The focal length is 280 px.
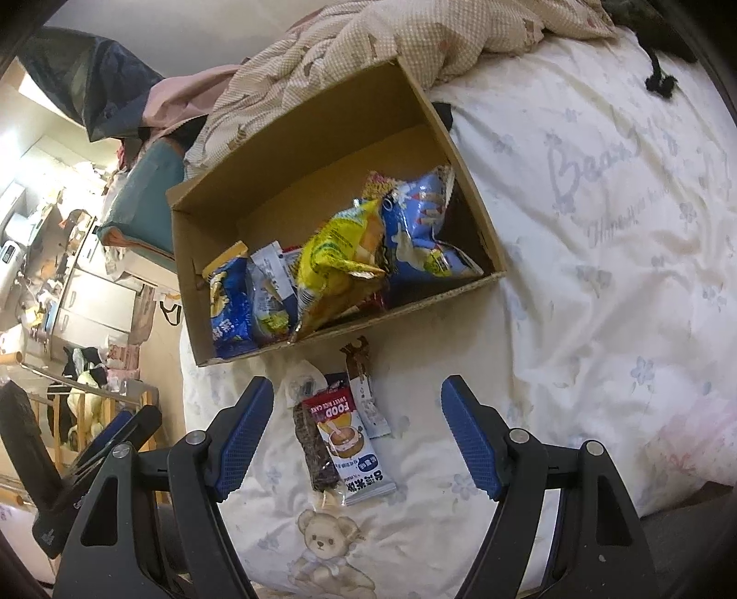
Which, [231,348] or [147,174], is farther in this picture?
[147,174]

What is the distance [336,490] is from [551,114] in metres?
0.45

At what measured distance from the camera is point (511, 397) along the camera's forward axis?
178 mm

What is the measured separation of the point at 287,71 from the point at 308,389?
24.46 inches

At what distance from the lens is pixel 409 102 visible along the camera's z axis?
0.669 ft

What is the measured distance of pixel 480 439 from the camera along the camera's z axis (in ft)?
0.24

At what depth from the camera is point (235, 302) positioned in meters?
0.24

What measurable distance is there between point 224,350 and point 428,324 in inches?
7.29

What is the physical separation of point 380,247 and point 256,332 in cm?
13.4

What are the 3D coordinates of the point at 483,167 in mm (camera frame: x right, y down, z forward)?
(129, -140, 243)

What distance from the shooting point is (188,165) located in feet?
2.10

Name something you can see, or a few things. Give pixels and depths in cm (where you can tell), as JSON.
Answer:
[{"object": "clear wrapper", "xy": [318, 455]}, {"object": "yellow bag", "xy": [338, 254], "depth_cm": 16.4}, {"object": "crumpled checked duvet", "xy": [414, 36]}, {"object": "slim stick packet", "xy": [365, 396], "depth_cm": 22.6}, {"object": "rice cake packet", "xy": [348, 442], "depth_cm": 20.8}, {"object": "open cardboard box", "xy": [465, 180], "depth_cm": 14.5}]

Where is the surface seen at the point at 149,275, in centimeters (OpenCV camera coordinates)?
(-77.1, -11.5, 84.2)

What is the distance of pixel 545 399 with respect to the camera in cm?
15.6

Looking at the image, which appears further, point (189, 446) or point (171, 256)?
point (171, 256)

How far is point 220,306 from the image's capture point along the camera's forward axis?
0.23m

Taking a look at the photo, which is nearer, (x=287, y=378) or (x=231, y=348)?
(x=231, y=348)

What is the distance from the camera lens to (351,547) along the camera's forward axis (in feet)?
0.60
